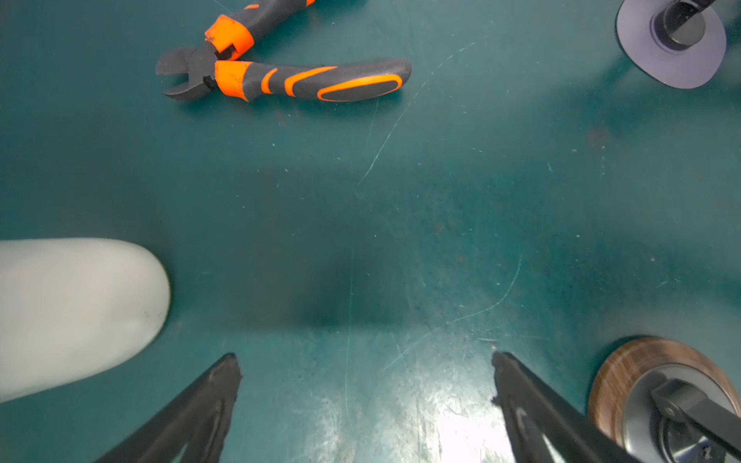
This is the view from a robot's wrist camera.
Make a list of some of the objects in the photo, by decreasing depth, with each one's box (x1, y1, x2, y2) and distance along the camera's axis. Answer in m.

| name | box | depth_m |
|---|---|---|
| orange black pliers | [156, 0, 411, 102] | 0.157 |
| brown round metal-centered disc | [587, 338, 741, 446] | 0.149 |

